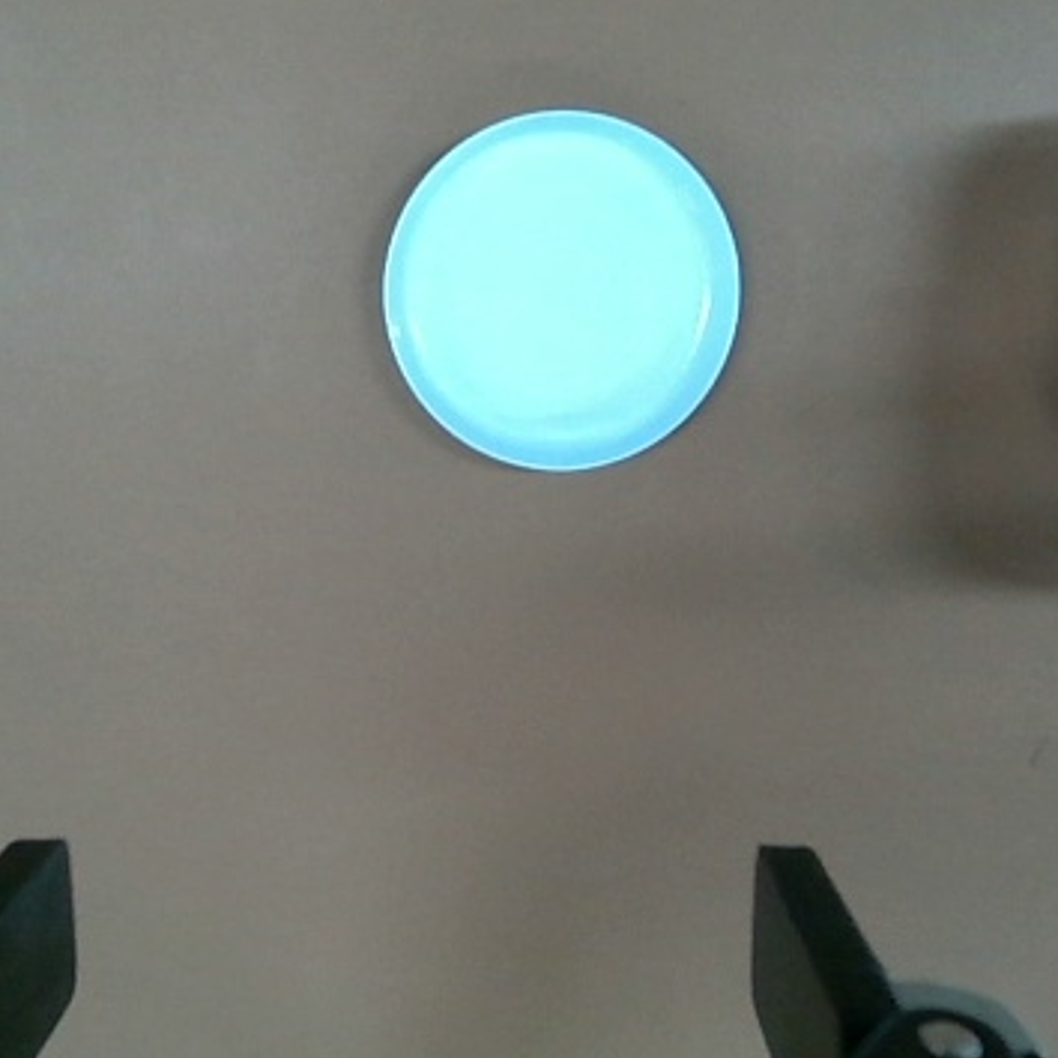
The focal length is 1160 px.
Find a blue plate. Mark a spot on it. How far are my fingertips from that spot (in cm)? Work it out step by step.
Where the fingertips would meet: pixel (412, 911), depth ~ 16.4 cm
Blue plate: pixel (566, 267), depth ~ 61.5 cm
Forward = object depth - fingertip depth = 61.5 - 16.4 = 45.1 cm
Right of the fingertips ~ 5.4 cm
Down from the fingertips ~ -17.1 cm
Distance = sqrt(forward**2 + right**2 + down**2) = sqrt(45.1**2 + 5.4**2 + (-17.1)**2) = 48.5 cm
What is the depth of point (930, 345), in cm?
63.1
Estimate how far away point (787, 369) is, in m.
0.631
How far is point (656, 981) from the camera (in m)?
0.686
